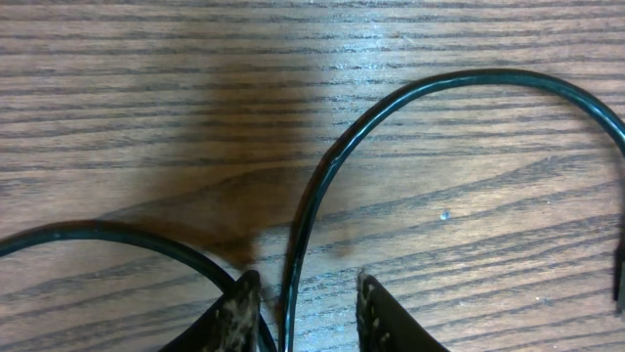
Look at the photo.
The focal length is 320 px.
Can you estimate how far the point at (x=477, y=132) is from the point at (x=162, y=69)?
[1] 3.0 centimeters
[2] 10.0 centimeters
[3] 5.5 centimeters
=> 2
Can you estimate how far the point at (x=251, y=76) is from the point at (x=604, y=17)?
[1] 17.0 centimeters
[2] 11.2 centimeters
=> 2
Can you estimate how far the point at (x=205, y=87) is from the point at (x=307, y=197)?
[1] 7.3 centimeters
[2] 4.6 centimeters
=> 2
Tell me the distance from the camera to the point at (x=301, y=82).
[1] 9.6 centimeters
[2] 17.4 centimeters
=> 1
